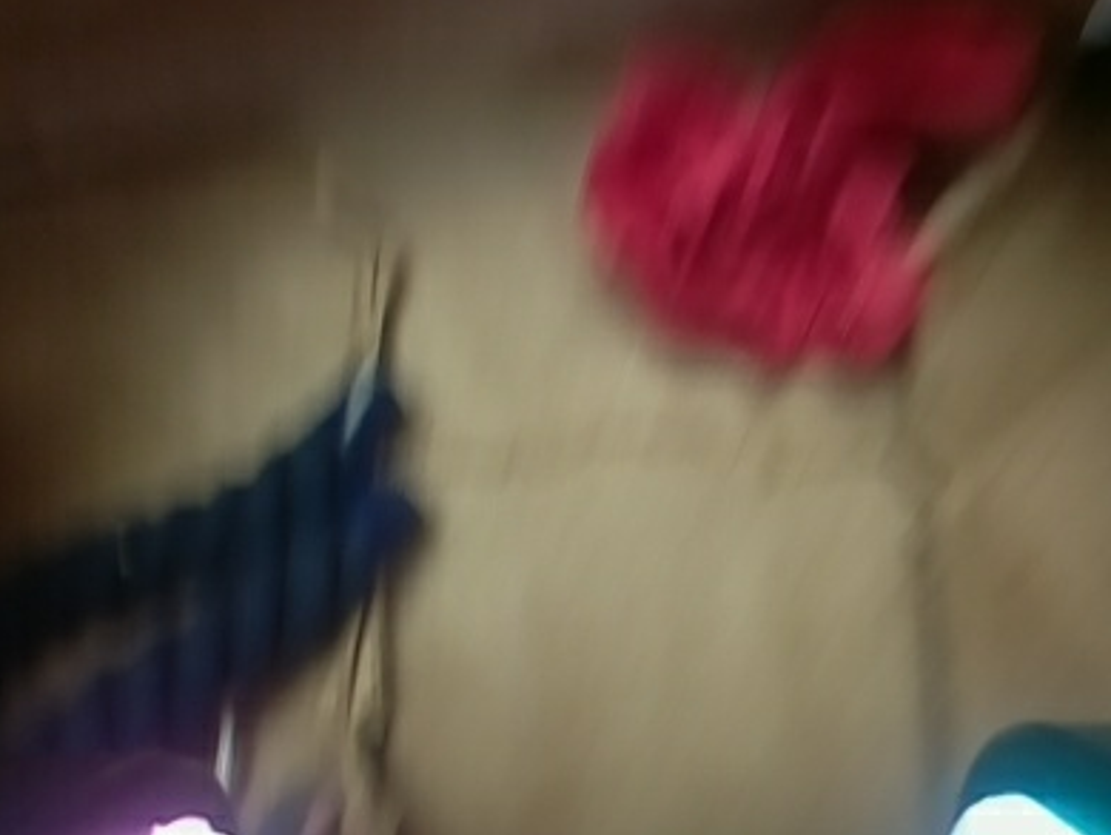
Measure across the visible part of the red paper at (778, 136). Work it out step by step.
Physical size ≈ 6.0 cm
Endpoints: (636, 63), (922, 210)
Apparent size = sqrt((922 - 636)^2 + (210 - 63)^2) = 322 px
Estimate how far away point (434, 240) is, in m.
0.183
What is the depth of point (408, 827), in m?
0.170
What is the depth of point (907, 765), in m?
0.173
